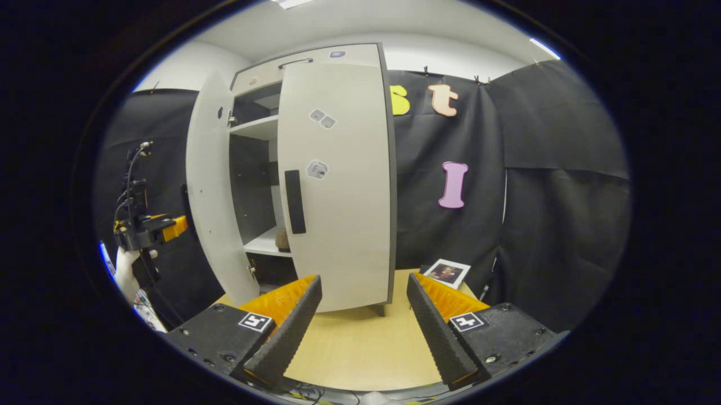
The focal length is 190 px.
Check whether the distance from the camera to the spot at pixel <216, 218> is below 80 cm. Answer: yes
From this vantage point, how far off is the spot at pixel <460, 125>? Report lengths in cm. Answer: About 85.1 cm.
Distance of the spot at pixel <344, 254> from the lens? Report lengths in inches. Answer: Looks like 16.6 in.
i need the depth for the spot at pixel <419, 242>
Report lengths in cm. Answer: I'd estimate 102.0 cm.
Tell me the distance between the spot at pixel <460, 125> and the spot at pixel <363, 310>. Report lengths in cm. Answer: Somewhere around 118.5 cm.
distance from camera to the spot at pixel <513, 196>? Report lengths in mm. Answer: The depth is 746 mm.
